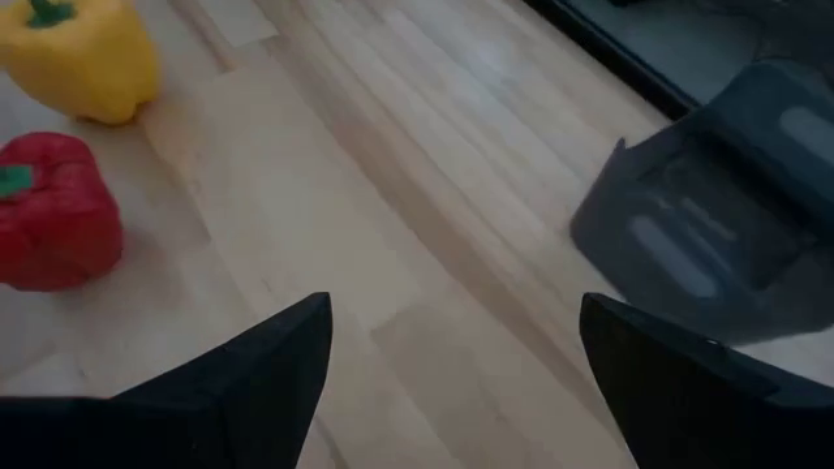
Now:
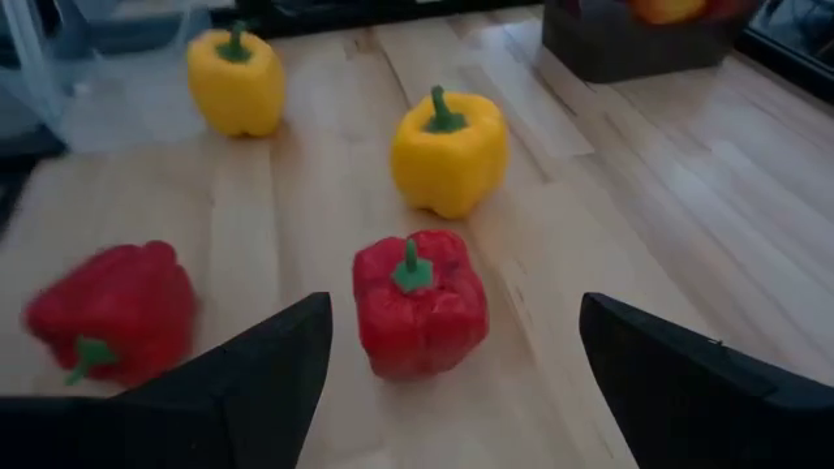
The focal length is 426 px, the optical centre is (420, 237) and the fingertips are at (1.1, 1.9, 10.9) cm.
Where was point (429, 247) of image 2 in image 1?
[26, 151]
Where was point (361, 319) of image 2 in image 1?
out of view
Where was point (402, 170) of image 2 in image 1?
[18, 76]
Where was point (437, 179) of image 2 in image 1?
[60, 80]
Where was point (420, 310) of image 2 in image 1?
[16, 215]
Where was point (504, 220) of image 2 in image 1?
[182, 119]
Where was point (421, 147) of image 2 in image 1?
[22, 46]
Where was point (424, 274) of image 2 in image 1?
[22, 179]
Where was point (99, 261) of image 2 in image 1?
out of view
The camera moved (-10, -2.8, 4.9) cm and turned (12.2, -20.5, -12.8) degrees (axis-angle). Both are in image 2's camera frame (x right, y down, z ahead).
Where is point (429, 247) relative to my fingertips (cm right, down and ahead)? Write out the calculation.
In image 1: (26, 151)
Lens distortion: small
With the camera's turn undone = (26, 151) rotated by (-12.2, 20.5, 12.8) degrees = (264, 200)
Disparity in x = 264 - 429 = -165 px
Pixels from centre = 264 - 420 = -156 px
Depth = (focal length * move right - pixels from centre * move ahead) / disparity = (426 * (-10) - (-156) * 4.9) / (-165) = (-4260 - (-764.4)) / (-165) = -3495.6 / (-165) = 21.2 cm
Right of the camera = (x - centre x) * depth / focal length = (429 - 420) * 21.2 / 426 = 0.4 cm
Down from the camera = (y - centre y) * depth / focal length = (247 - 237) * 21.2 / 426 = 0.5 cm
From the fingertips = (right, down, depth) - fingertips = (0.4, 0.5, 21.2) - (1.1, 1.9, 10.9) = (-0.7, -1.4, 10.3) cm
Between the fingers? no
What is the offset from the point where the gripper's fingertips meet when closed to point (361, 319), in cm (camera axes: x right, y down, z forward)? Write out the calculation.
In image 1: out of view, so can't triangulate
Depth by eye ≈ 18.5 cm
Right of the camera = (x - centre x) * depth / focal length = (361 - 420) * 18.5 / 426 = -2.6 cm
Down from the camera = (y - centre y) * depth / focal length = (319 - 237) * 18.5 / 426 = 3.6 cm
From the fingertips = (right, down, depth) - fingertips = (-2.6, 3.6, 18.5) - (1.1, 1.9, 10.9) = (-3.7, 1.7, 7.6) cm
Between the fingers? no
